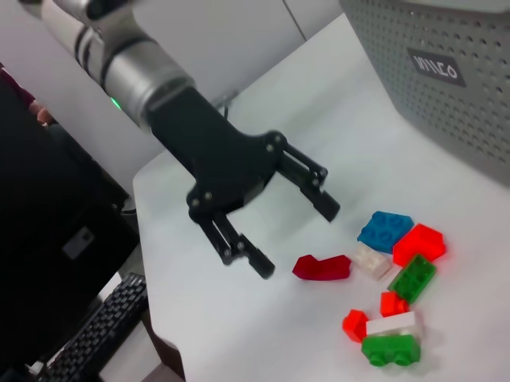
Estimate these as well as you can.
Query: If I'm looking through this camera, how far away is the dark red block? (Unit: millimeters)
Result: 388 millimeters
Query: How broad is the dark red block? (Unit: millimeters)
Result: 18 millimeters
